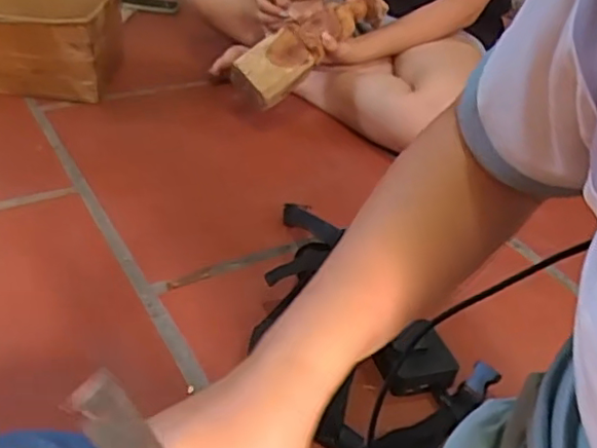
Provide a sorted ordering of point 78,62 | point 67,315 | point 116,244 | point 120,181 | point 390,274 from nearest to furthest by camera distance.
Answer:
point 390,274 → point 67,315 → point 116,244 → point 120,181 → point 78,62

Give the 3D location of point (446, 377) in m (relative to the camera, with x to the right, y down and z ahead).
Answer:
(0.155, 0.162, 0.670)

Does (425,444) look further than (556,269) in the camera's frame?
No

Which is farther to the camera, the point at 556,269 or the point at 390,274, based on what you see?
the point at 556,269

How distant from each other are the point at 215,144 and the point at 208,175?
100 mm

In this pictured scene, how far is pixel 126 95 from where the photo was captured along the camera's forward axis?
3.655ft

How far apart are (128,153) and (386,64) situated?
0.487 meters

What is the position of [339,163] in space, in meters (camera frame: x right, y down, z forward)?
(0.064, -0.095, 0.994)

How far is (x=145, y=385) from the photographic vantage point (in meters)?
0.646

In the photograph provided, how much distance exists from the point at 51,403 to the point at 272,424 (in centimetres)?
41.7

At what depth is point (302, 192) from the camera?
933 millimetres

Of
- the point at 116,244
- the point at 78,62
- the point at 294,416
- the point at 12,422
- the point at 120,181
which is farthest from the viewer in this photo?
the point at 78,62

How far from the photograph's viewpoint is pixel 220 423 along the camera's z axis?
0.277 m

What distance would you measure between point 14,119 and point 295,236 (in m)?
0.526

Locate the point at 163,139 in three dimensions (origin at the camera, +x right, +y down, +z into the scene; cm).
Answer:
(-22.1, -13.9, 101.4)

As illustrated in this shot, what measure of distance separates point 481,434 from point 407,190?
0.502 ft

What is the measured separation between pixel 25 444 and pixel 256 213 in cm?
52.4

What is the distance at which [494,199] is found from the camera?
357mm

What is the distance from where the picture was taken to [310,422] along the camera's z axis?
28.9 centimetres

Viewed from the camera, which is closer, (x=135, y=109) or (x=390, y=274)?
(x=390, y=274)

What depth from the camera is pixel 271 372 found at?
29.0 cm

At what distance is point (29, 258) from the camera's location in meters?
0.762

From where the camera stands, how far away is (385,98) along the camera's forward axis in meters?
0.994
